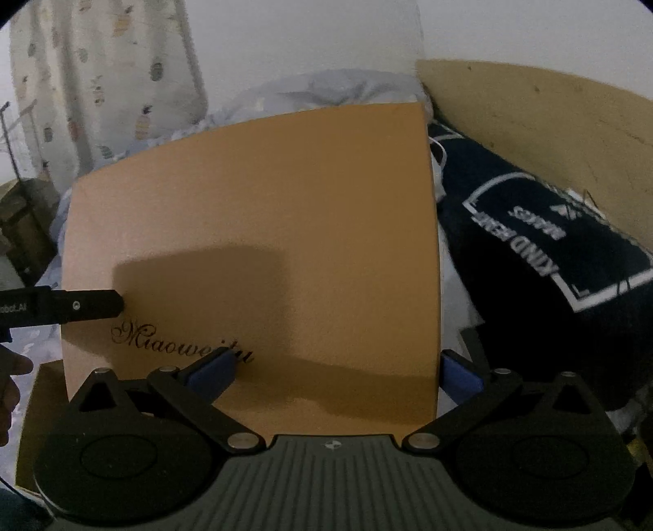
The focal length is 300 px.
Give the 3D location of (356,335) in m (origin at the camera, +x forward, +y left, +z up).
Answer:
(0.118, -0.008, -0.022)

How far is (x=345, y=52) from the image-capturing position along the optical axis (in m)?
1.094

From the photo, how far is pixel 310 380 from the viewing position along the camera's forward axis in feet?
0.397

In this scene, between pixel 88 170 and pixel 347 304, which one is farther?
pixel 88 170

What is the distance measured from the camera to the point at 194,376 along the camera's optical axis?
0.092 m

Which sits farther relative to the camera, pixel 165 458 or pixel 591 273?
pixel 591 273

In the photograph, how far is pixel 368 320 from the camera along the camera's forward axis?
118mm

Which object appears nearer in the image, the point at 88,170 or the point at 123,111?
the point at 123,111

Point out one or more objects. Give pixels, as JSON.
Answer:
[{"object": "patterned curtain", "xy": [102, 81]}]

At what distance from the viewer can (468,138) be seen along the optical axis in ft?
2.821

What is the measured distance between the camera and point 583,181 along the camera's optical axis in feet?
1.679

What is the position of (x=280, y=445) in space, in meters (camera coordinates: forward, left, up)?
(0.055, 0.012, -0.034)

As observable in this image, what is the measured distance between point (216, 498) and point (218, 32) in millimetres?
1531

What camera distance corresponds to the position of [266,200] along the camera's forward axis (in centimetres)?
12.6

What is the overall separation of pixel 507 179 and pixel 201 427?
730mm

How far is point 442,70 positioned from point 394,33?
0.345 meters

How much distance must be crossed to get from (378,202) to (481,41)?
3.650 feet

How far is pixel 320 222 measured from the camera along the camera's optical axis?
0.400 ft
